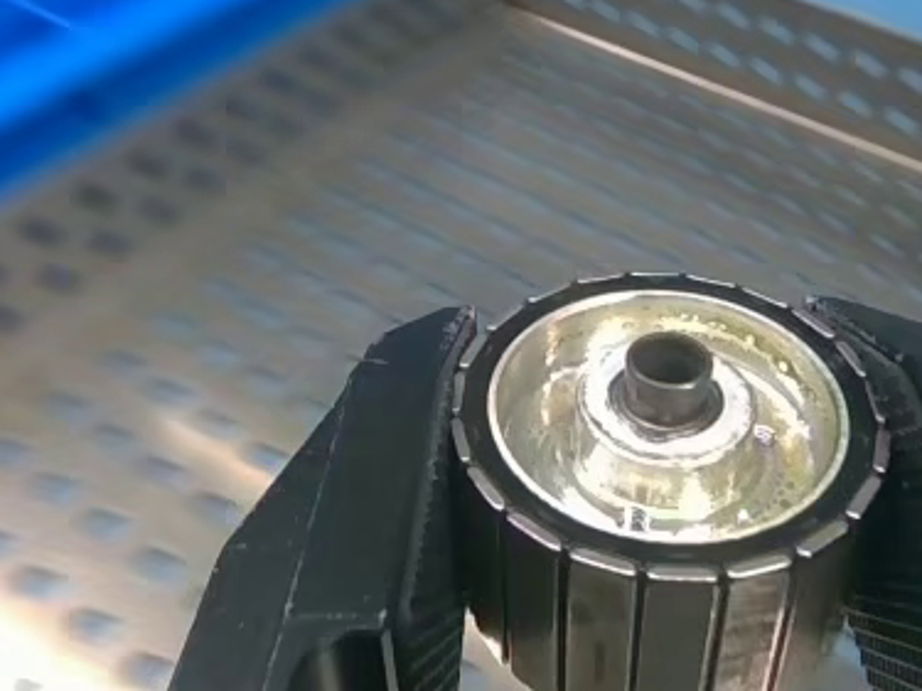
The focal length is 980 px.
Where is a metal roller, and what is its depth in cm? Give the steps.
Location: (674, 446)
Endpoints: (463, 505), (866, 505)
Apparent size = 866 − 463 = 403 px
Actual size ≈ 2.9 cm
Depth = focal length × actual size / apparent size = 980 × 2.9 / 403 = 7.1 cm
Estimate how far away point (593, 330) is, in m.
0.086
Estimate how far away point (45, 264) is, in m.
0.261
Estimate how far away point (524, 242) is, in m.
0.296
